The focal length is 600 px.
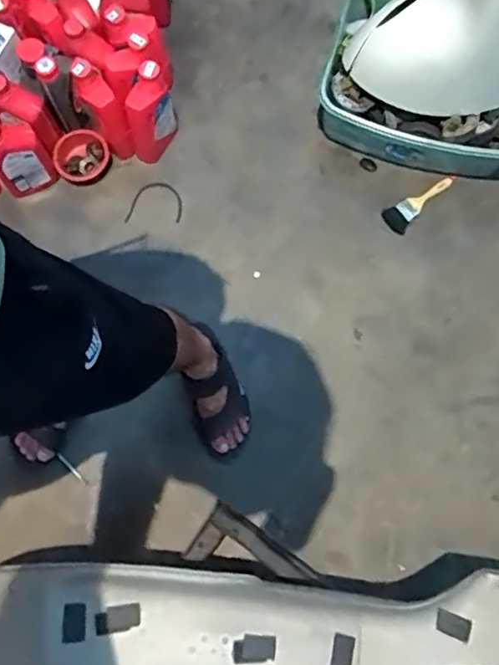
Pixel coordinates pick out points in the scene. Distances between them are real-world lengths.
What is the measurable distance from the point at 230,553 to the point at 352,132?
0.844 m

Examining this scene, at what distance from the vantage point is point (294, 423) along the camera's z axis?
4.089 ft

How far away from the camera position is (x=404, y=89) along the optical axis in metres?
1.259

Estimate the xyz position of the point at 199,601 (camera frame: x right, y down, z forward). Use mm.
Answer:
(-64, 337, 799)

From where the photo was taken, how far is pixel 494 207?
1323mm

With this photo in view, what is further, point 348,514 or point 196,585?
point 348,514

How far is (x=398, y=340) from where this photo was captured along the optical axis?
4.012ft

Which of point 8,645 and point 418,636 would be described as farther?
point 418,636

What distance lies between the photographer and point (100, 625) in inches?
30.51

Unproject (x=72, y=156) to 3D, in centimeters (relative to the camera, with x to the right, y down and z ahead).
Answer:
(-40.3, -40.0, 132.9)

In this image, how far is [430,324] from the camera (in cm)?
122.1

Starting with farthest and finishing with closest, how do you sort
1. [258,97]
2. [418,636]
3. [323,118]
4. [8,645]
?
[258,97] > [323,118] > [418,636] > [8,645]

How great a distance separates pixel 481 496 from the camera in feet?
3.969

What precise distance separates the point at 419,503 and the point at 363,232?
0.550 meters

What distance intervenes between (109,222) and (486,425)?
2.929ft

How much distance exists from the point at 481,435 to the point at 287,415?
0.382 m

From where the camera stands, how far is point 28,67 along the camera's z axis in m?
1.178

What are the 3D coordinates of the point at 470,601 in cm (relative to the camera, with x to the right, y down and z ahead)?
(28.7, 34.8, 83.2)

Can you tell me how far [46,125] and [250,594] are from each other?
3.031 feet

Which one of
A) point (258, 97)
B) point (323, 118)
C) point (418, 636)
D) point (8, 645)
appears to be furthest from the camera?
point (258, 97)

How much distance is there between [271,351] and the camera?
1257 millimetres

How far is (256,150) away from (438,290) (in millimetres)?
503

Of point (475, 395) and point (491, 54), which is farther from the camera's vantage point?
point (475, 395)
